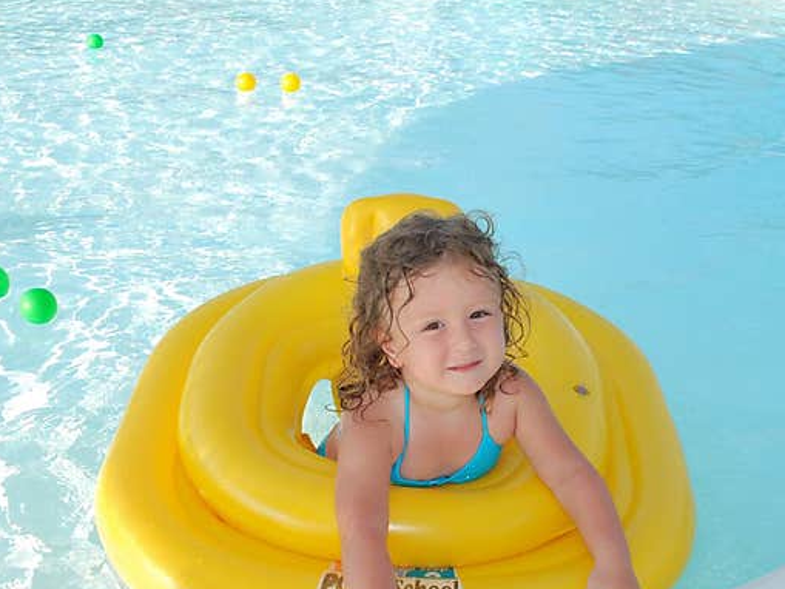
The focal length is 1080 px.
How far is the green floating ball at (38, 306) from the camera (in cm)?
337.3
